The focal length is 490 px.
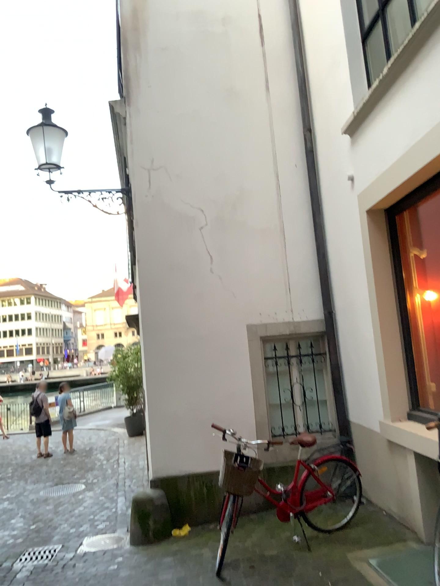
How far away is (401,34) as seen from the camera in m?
4.13

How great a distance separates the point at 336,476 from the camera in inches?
175

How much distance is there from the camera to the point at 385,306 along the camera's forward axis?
4.48 metres

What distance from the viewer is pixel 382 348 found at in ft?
14.6

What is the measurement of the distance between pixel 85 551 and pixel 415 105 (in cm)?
465

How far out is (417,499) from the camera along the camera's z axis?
3.87 meters

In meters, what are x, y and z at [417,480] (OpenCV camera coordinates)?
(1.57, 1.54, 3.88)

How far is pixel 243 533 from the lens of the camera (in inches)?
174

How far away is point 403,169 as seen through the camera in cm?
370

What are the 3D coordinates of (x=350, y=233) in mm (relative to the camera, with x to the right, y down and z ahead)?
(1297, -525, 4836)

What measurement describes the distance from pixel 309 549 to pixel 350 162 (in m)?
3.45

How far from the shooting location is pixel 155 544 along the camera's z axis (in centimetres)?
449

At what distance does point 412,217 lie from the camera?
4.48m

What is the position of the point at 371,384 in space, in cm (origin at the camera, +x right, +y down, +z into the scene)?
(145, 93, 468)
